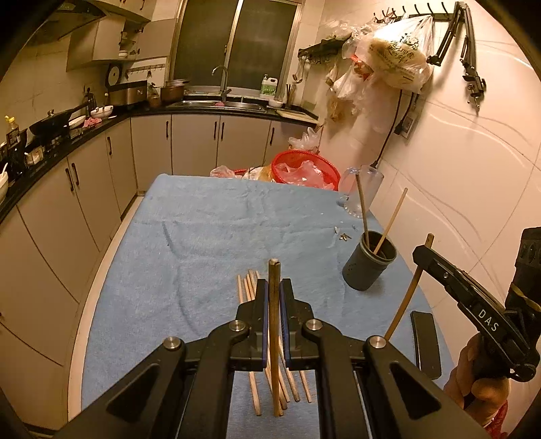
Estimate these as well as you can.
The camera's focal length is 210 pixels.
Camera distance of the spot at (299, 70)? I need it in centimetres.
145.5 centimetres
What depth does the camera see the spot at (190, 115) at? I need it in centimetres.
123.2 centimetres
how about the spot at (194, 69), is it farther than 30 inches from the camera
Yes
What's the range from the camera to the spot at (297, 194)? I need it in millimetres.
633 millimetres
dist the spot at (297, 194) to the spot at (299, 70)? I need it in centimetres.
159.4 centimetres
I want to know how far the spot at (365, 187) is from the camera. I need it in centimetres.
55.2 centimetres
